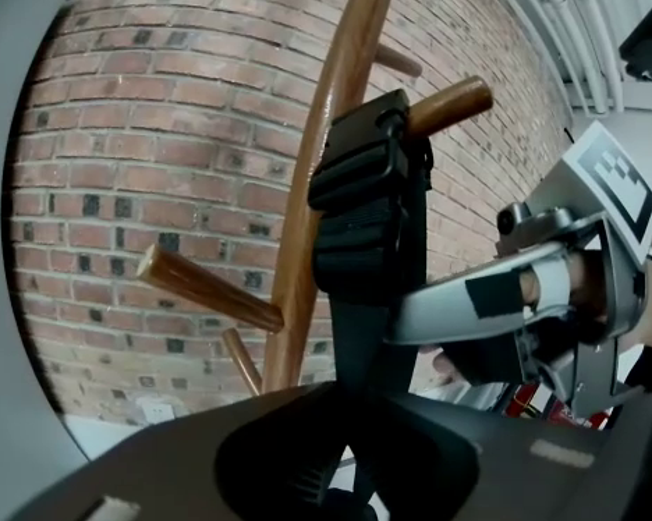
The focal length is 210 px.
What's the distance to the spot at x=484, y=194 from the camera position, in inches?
24.9 inches
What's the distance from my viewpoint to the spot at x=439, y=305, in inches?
3.4 inches
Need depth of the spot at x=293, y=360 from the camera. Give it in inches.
6.0 inches
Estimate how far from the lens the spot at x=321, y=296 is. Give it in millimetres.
516 millimetres
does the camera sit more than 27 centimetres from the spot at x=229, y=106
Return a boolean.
True
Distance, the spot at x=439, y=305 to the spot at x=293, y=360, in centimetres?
11.7 centimetres
